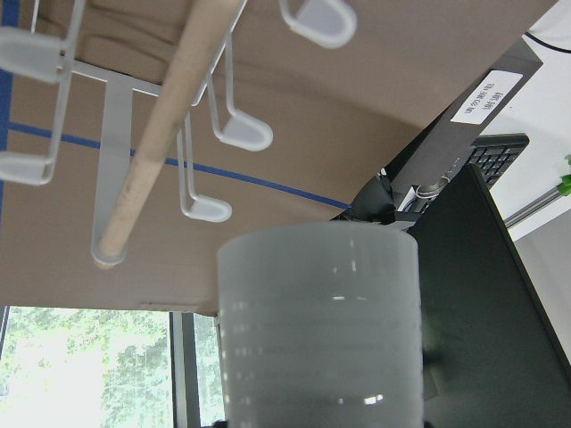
How much distance separates the camera from point [443, 407], in inches?
20.8in, roughly.
How much distance separates the camera from point [278, 351], in inches?
4.5in, roughly.
How much distance separates the camera from point [438, 69], in inches?
15.9in, roughly.
How much distance separates the camera from point [451, 300], in inches?
20.2in, roughly.
How much distance separates the camera from point [2, 290], in inches?
23.5in, roughly.
How much distance separates the camera from point [344, 128], in inches?
17.7in, roughly.
Roughly how far is point [438, 69] from point [536, 163] in the actual scene, in inches?
Straight line: 19.2in.
